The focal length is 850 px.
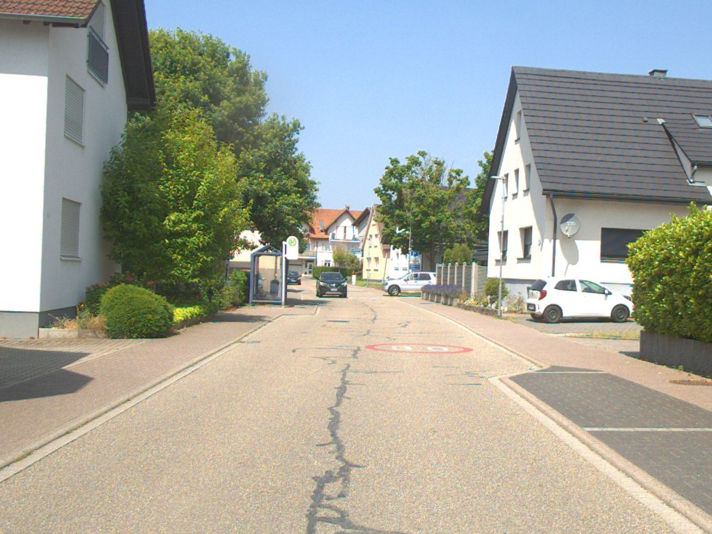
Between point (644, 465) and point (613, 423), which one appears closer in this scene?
point (644, 465)

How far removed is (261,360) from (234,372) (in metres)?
1.69

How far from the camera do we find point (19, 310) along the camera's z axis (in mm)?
18357

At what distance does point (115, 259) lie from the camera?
23767 mm

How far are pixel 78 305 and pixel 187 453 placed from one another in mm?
15356

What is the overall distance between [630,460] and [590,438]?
0.99 m

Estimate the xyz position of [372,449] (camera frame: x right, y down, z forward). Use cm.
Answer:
(15, 157, 765)

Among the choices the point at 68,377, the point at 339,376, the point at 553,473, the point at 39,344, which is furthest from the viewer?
the point at 39,344

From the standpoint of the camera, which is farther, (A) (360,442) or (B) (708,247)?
(B) (708,247)

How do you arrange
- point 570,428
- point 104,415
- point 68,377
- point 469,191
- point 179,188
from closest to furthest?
point 570,428
point 104,415
point 68,377
point 179,188
point 469,191

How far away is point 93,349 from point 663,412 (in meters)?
10.7

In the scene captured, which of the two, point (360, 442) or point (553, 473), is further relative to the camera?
point (360, 442)

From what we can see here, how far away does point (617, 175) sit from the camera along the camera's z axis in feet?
102

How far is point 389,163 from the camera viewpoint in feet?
222

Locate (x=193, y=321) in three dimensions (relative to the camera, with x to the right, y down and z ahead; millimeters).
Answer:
(-4395, 1417, 23201)

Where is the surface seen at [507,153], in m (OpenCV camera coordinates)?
(6.69, -4.76, 37.19)

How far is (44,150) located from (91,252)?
4901 mm

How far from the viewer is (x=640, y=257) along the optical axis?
53.3 ft

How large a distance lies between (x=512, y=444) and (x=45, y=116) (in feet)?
45.9

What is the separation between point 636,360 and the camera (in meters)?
15.9

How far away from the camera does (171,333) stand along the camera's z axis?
19927mm

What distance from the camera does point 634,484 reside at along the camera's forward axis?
641 cm

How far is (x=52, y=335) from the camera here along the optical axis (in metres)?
18.4
